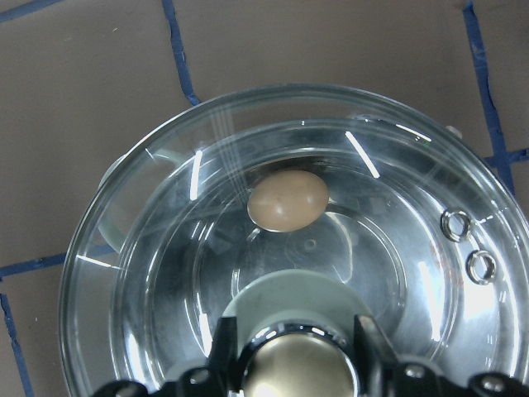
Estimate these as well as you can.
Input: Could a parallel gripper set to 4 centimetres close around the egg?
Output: No.
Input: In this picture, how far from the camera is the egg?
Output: 26.0 centimetres.
